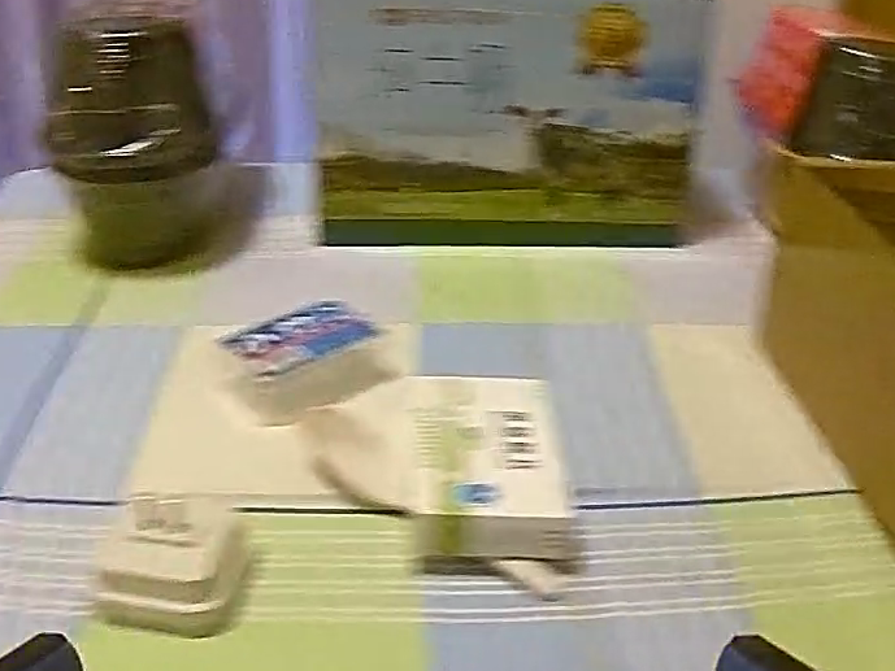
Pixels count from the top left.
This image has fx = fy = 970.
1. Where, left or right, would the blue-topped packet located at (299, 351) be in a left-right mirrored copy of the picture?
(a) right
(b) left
a
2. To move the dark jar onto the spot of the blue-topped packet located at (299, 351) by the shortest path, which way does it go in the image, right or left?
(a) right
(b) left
a
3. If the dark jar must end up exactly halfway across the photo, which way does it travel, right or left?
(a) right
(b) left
a
